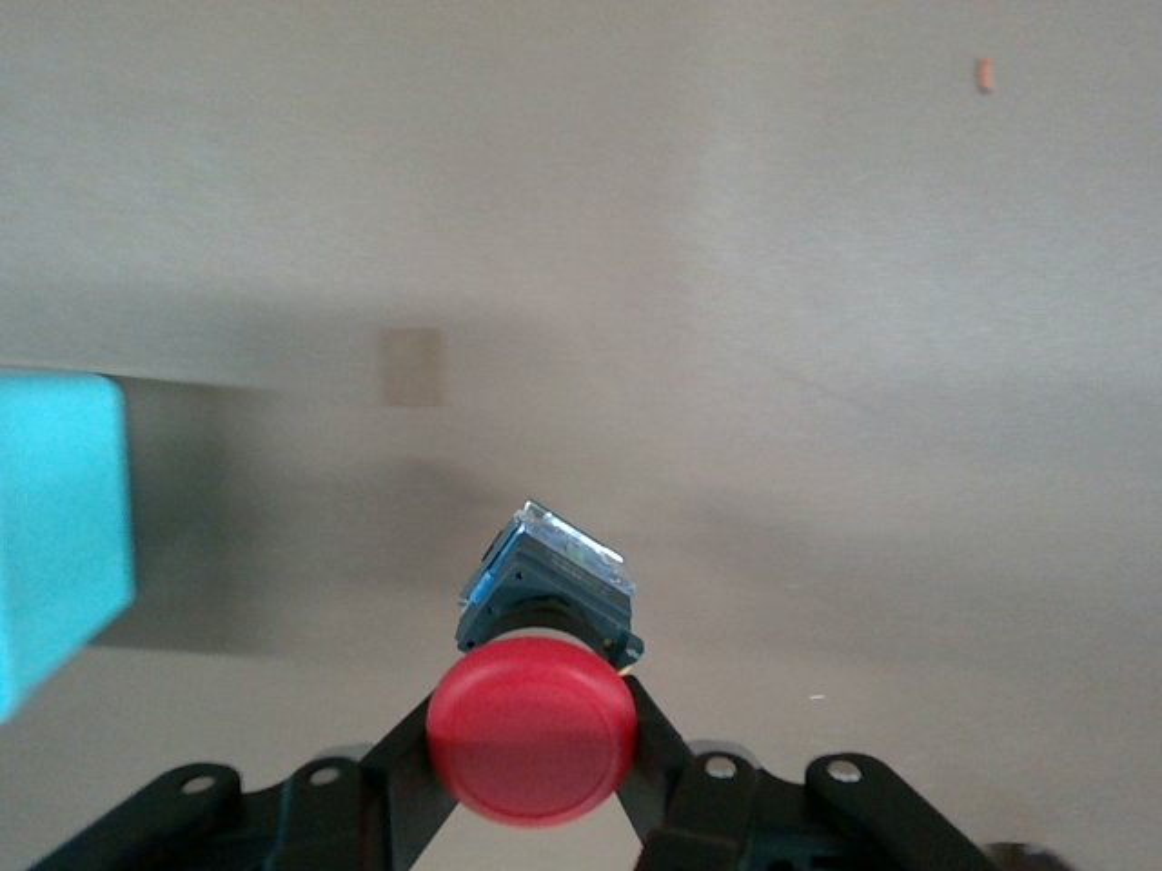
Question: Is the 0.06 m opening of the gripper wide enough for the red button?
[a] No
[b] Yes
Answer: [b] Yes

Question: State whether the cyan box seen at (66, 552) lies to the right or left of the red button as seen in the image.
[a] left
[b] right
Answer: [a] left

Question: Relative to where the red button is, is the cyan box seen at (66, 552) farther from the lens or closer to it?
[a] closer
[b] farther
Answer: [b] farther

